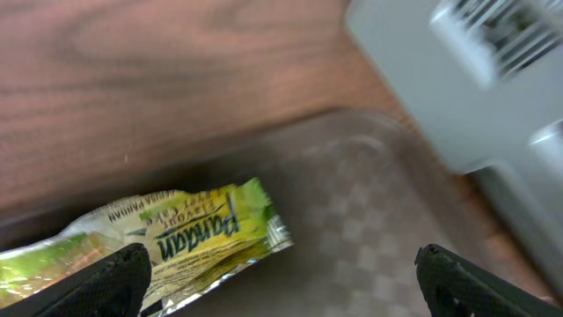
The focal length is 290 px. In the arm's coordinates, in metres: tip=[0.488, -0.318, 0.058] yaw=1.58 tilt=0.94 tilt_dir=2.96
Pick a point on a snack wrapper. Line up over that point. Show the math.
Snack wrapper: pixel (206, 232)
Going straight down, the gripper lands at: (251, 274)
Gap right in the picture ≈ -0.026 m
Gap up in the picture ≈ 0.017 m
Picture right, in the arm's axes = (cos(yaw), sin(yaw)) = (cos(1.58), sin(1.58)) = (-0.009, 1.000)
Picture up, in the arm's axes = (-sin(yaw), cos(yaw)) = (-1.000, -0.009)
Move = gap right × picture right + gap up × picture up = -0.026 × (-0.009, 1.000) + 0.017 × (-1.000, -0.009) = (-0.017, -0.026) m
Target = tip + move = (0.488, -0.318) + (-0.017, -0.026) = (0.471, -0.344) m
Distance to move = √((-0.017)² + (-0.026)²) = 0.031 m
Lined up before moving (within 0.02 m)? 0.031 ≥ 0.02, so no
